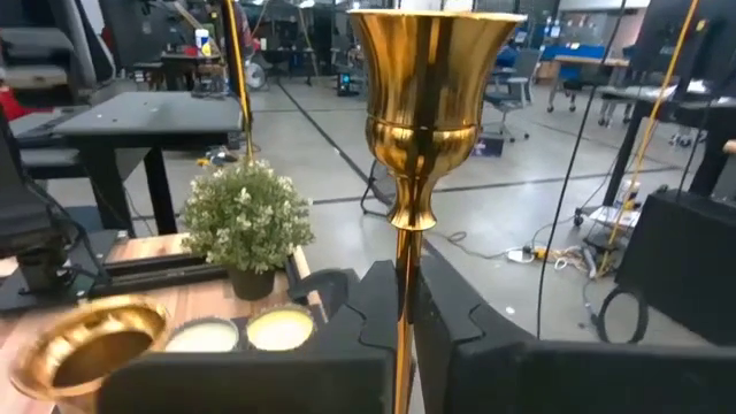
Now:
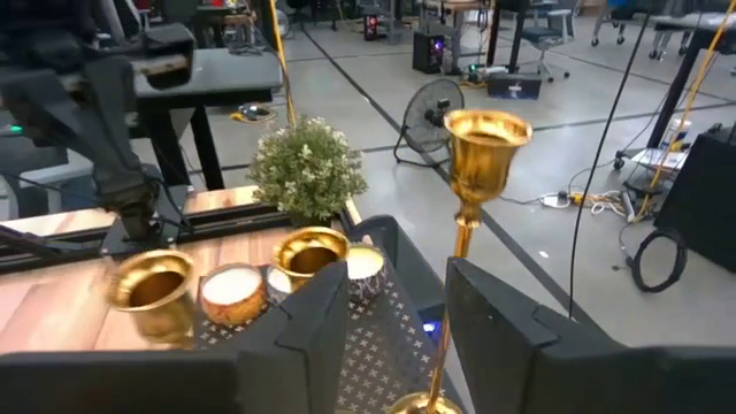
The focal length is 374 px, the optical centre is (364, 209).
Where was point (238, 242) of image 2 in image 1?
[165, 296]
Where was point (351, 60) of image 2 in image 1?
[324, 113]
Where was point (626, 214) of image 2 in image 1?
[588, 270]
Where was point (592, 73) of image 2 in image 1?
[549, 135]
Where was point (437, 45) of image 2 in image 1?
hidden
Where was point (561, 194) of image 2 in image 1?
[525, 249]
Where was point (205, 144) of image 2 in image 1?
[159, 188]
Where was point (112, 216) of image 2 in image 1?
[14, 264]
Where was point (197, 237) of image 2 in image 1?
[116, 290]
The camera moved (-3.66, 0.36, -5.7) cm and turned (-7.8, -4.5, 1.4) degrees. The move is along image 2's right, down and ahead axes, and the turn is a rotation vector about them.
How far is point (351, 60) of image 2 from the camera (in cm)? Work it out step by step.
Match in image 1: (324, 113)
Lens distortion: small
With the camera's turn undone = (324, 113) rotated by (7.8, 4.5, -1.4) degrees = (349, 58)
Shift in x = 349 - 351 = -2 px, too small to triangulate
Depth by eye ≈ 565.0 cm
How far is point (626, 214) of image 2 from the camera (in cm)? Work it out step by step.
Match in image 1: (588, 270)
Lens distortion: small
With the camera's turn undone = (588, 270) rotated by (7.8, 4.5, -1.4) degrees = (628, 214)
Shift in x = 628 - 626 = 2 px, too small to triangulate
Depth by eye ≈ 216.1 cm
